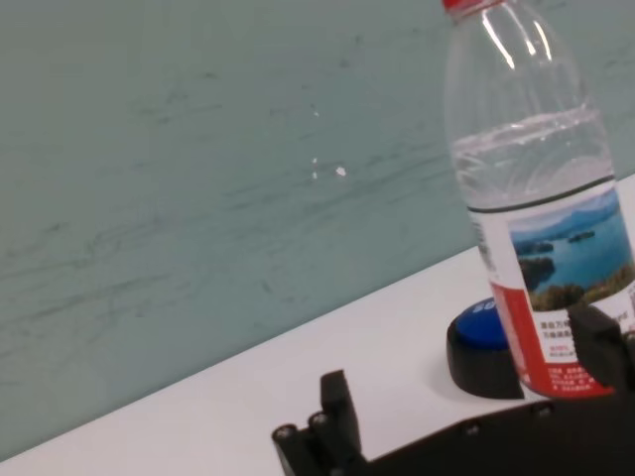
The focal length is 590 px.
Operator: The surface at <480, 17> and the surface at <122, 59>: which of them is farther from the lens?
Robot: The surface at <122, 59>, by depth.
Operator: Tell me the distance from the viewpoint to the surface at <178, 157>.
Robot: The camera is 0.511 metres from the surface at <178, 157>.
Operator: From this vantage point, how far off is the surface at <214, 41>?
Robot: The surface at <214, 41> sits about 0.509 metres away.
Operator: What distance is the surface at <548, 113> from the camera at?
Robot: It's 0.231 metres away.
